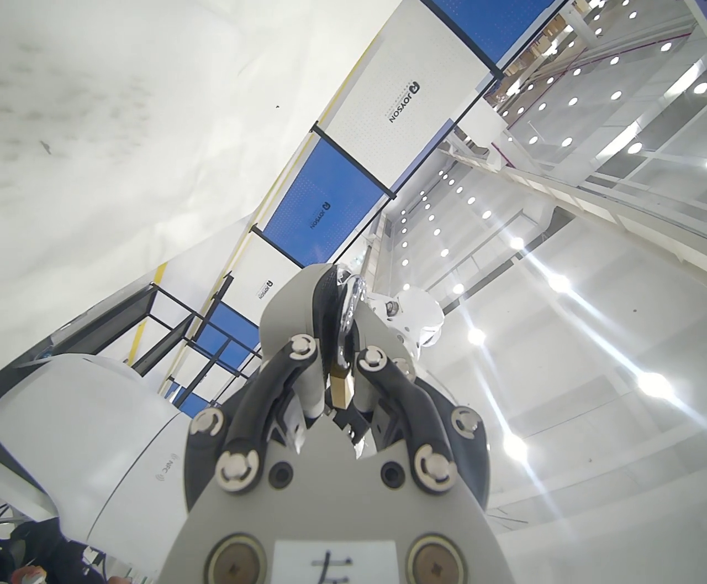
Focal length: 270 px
Point (391,4) appears at a camera distance of sixteen inches.
Out of point (238,526) and point (162,506), the one further from the camera is point (162,506).
Of the two, point (558,84) and point (93,27), the one nearest the camera is point (93,27).
Looking at point (618,423) and point (521,220), what sits nearer the lens is point (618,423).
The segment joining point (618,423) and point (521,220) has a length of one hundred thirty-nine inches.
Between point (162,506) and point (558,84), the distance is three hundred fifteen inches.
A string stretched from point (391,4) to point (238,526) would measure twenty-five inches.
